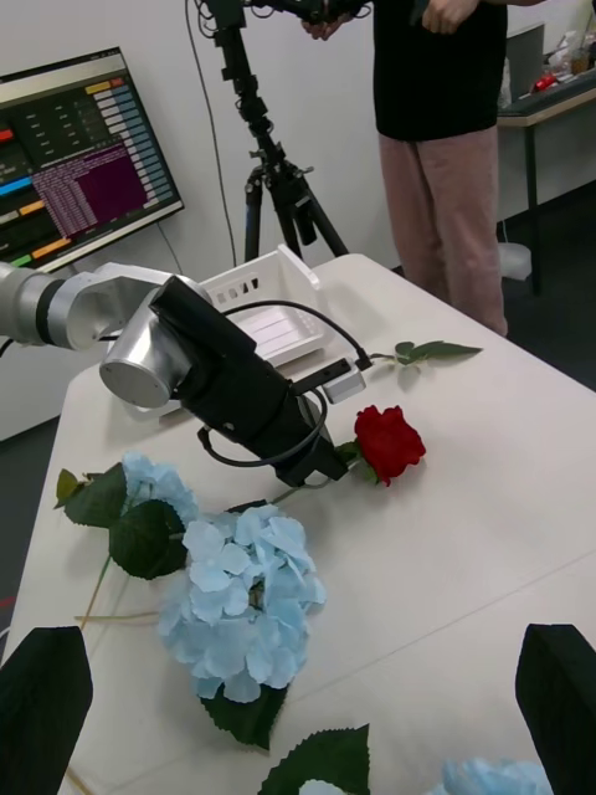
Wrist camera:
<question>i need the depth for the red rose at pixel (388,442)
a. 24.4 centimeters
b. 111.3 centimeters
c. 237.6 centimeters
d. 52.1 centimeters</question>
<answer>d. 52.1 centimeters</answer>
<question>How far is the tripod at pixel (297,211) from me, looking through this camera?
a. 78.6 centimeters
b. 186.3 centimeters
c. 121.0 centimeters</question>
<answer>c. 121.0 centimeters</answer>
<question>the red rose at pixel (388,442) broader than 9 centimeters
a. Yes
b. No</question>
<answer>b. No</answer>
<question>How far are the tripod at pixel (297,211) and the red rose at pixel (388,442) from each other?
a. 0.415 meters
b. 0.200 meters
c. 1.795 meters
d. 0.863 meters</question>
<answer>d. 0.863 meters</answer>
